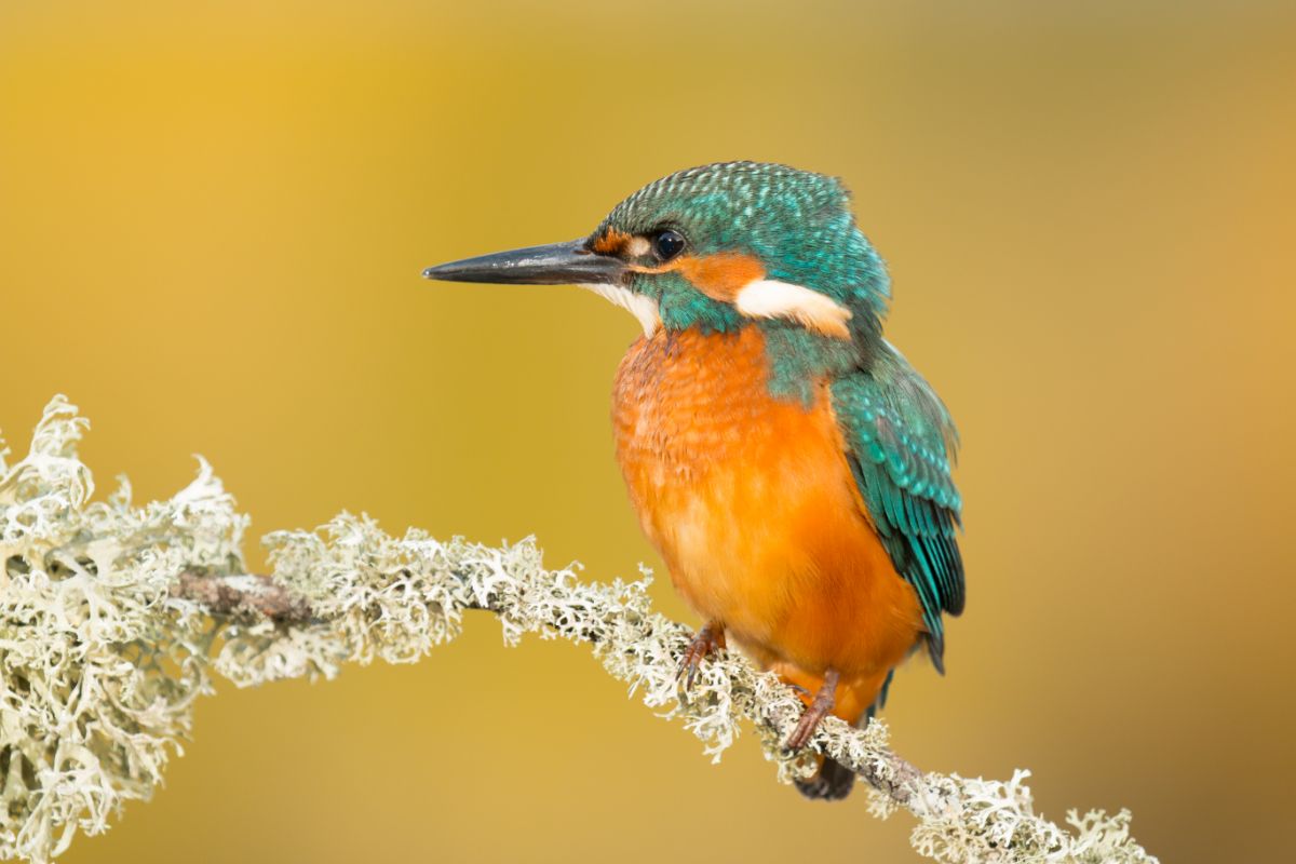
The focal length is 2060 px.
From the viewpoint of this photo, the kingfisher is 375 millimeters away.
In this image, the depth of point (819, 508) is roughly 376 millimeters.
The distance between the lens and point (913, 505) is 390 millimeters.
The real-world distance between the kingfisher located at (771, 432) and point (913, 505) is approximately 35 millimeters.
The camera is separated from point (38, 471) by 338 millimeters.
